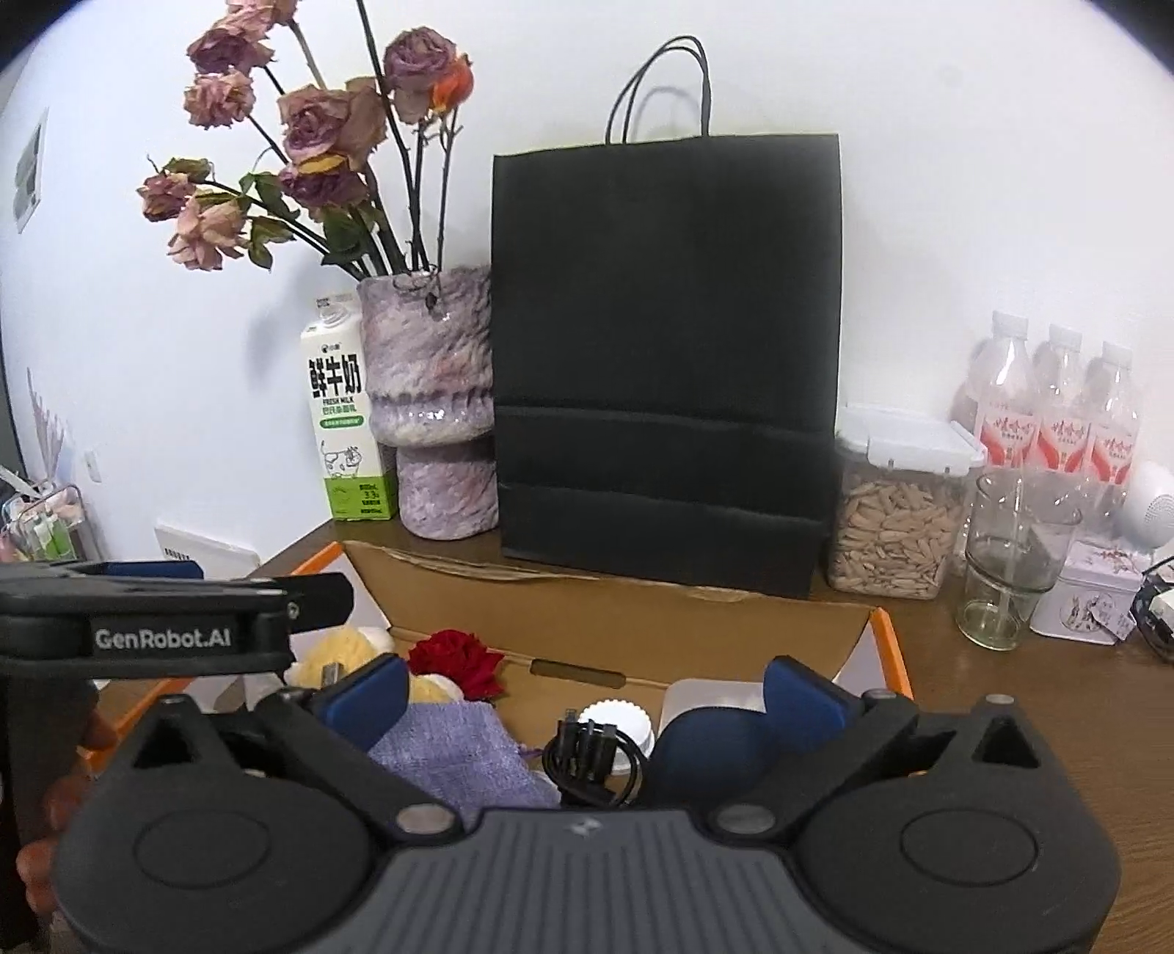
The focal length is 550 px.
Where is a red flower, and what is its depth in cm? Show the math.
Location: (454, 654)
Opposite edges: (419, 642), (495, 679)
Span in the image = √((495 − 419)² + (679 − 642)²) = 85 px
Actual span ≈ 4.8 cm
Depth = focal length × actual span ÷ span in the image = 550 × 4.8 ÷ 85 = 31.1 cm
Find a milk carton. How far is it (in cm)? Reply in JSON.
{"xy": [356, 468], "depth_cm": 52.4}
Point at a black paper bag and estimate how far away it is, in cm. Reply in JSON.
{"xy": [666, 282], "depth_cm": 34.1}
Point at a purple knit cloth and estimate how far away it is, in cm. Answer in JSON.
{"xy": [454, 750], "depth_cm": 21.3}
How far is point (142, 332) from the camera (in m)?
0.73
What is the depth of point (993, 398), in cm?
33.4
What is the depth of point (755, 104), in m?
0.34
